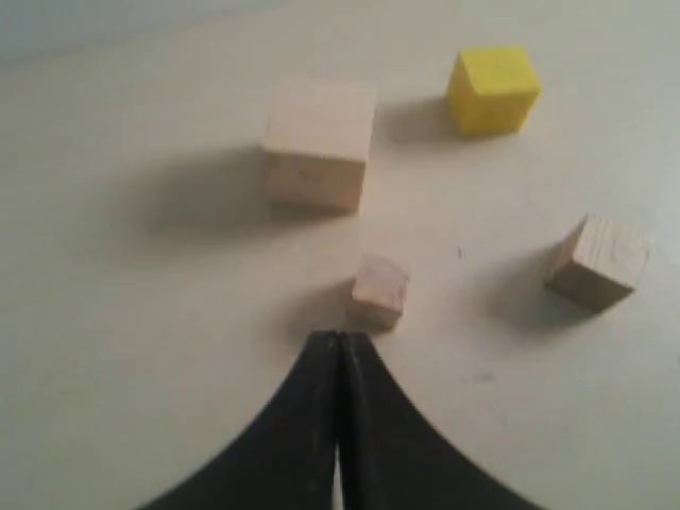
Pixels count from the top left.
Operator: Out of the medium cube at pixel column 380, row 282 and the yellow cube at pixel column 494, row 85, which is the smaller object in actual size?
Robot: the medium cube
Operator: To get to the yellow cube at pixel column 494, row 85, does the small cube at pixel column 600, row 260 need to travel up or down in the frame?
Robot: up
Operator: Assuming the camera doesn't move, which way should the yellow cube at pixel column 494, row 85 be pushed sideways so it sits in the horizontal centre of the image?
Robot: left
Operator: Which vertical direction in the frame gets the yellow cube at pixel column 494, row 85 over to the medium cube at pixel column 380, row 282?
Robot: down
